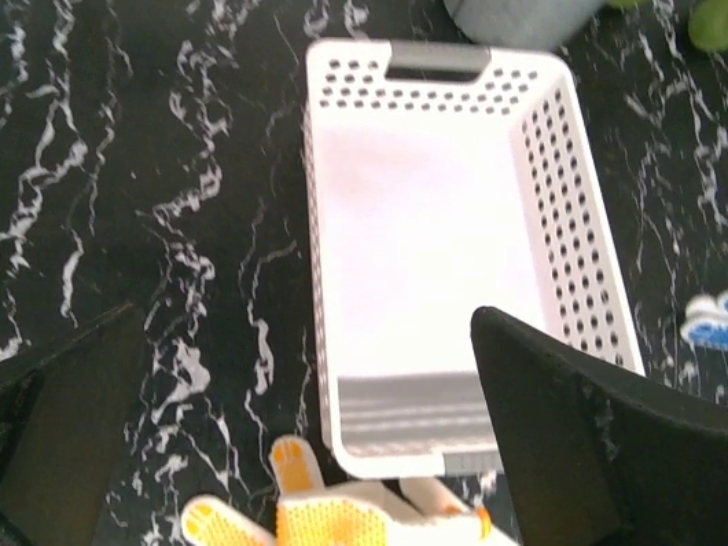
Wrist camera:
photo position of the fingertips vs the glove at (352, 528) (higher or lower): Higher.
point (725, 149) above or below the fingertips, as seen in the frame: Above.
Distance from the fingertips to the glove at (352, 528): 21.2 cm.
